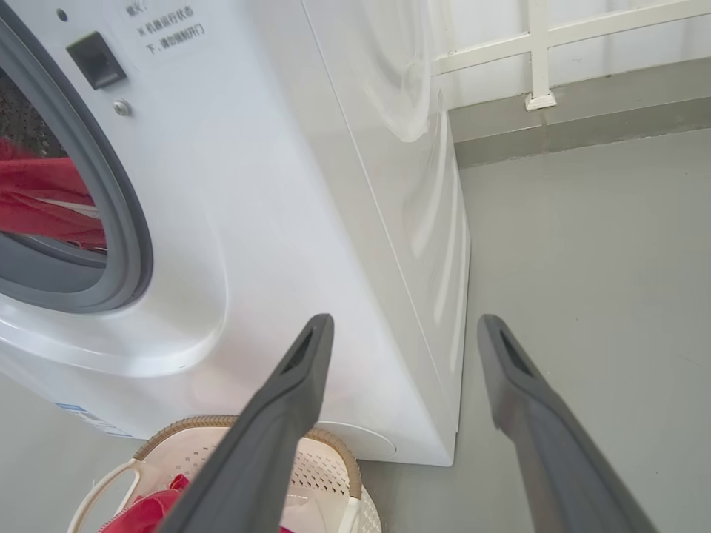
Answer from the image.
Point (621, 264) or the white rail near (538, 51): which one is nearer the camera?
Point (621, 264).

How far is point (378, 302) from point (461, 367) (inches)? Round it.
13 inches.

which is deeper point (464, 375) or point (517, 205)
Point (517, 205).

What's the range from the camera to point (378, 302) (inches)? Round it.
10 inches.

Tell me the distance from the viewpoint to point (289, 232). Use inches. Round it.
9 inches.

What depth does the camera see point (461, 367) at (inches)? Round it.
21 inches.

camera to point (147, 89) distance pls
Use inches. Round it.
8 inches.

